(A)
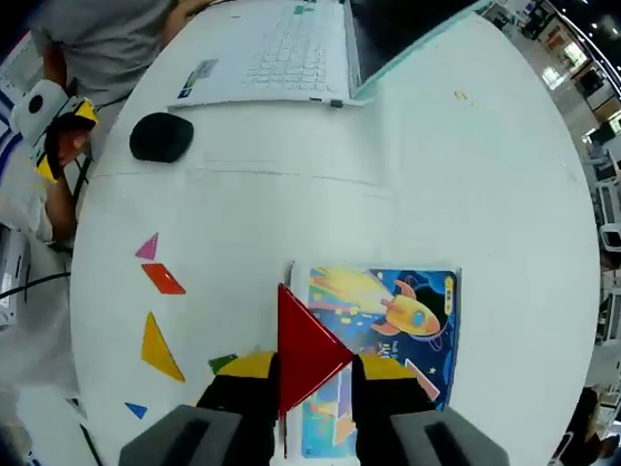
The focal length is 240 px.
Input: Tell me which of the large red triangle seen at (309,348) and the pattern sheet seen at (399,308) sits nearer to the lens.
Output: the large red triangle
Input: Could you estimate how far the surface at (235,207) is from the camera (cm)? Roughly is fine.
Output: 23 cm
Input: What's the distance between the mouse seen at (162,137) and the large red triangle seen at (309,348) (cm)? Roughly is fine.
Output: 26 cm
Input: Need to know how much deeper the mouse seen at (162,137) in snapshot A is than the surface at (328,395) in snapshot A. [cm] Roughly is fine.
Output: 4 cm
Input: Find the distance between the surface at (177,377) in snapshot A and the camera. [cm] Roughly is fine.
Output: 19 cm
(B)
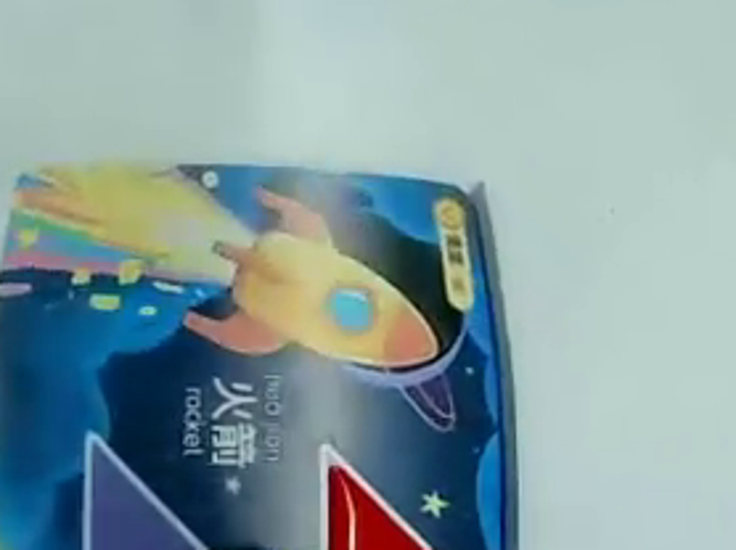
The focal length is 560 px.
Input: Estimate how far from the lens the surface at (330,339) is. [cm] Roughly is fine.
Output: 16 cm
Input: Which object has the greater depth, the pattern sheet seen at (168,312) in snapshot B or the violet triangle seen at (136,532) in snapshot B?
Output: the pattern sheet
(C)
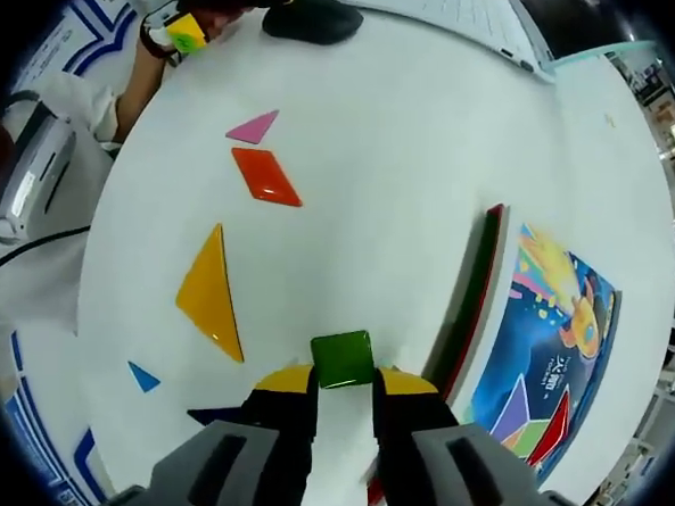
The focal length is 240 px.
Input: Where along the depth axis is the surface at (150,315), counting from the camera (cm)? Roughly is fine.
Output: 13 cm
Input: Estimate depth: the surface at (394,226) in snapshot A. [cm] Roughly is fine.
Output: 24 cm
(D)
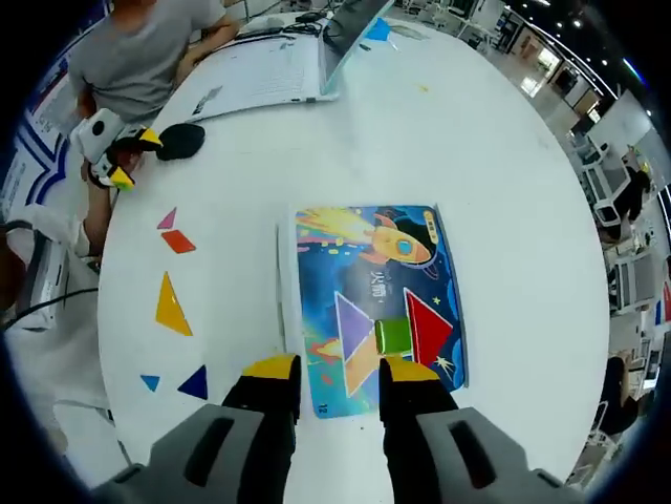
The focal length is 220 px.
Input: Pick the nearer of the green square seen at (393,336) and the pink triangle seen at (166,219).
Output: the green square
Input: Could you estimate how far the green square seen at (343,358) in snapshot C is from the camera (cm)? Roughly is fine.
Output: 12 cm
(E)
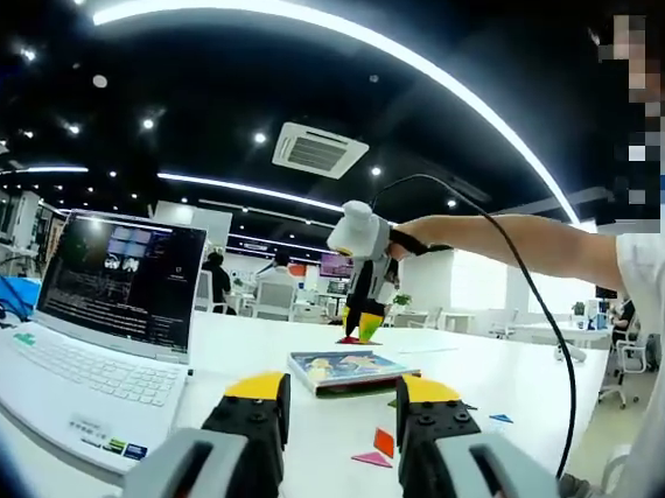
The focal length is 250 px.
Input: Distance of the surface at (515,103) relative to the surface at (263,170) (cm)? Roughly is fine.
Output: 313 cm
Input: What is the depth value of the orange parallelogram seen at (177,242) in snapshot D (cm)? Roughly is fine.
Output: 22 cm
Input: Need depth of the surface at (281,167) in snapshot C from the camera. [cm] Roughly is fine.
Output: 14 cm
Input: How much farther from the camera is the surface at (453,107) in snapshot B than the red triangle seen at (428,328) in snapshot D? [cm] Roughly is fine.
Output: 5 cm
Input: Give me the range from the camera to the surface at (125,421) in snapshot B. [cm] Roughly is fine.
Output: 13 cm
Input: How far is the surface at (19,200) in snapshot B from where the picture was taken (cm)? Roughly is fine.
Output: 15 cm
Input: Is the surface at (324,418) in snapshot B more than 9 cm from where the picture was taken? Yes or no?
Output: yes
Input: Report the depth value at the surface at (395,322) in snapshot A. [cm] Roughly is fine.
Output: 19 cm
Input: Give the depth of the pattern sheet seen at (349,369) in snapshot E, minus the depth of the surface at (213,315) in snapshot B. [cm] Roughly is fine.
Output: 22 cm
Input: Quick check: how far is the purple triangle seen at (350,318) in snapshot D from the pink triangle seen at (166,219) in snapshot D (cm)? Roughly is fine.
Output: 26 cm
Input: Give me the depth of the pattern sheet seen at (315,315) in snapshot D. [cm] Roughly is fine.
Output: 19 cm
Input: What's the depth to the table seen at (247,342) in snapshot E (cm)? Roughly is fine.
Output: 50 cm
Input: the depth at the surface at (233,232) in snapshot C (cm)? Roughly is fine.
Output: 13 cm
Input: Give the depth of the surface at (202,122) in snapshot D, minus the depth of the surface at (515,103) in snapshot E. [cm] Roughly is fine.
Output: -117 cm
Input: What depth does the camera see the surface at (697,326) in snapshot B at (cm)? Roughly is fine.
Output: 25 cm
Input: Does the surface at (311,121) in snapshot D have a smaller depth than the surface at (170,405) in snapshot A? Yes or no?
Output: no
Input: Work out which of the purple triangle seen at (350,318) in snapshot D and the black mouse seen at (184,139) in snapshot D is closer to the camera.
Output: the purple triangle
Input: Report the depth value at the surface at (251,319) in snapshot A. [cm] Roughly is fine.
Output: 21 cm
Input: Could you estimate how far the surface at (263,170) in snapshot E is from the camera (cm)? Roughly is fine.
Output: 322 cm
